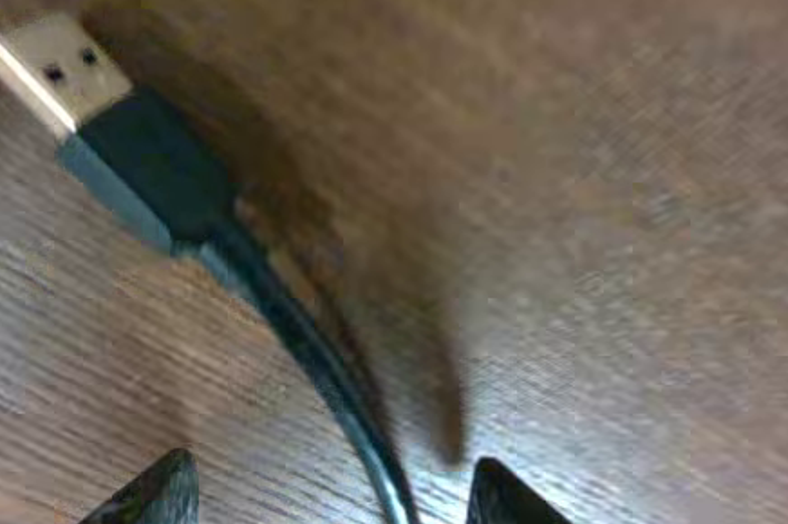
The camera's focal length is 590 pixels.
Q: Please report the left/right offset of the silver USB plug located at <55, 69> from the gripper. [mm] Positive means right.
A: -36
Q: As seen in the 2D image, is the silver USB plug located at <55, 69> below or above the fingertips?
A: above
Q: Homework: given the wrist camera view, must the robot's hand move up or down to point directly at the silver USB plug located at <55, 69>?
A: up
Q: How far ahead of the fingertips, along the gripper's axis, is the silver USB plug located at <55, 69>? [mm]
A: 7
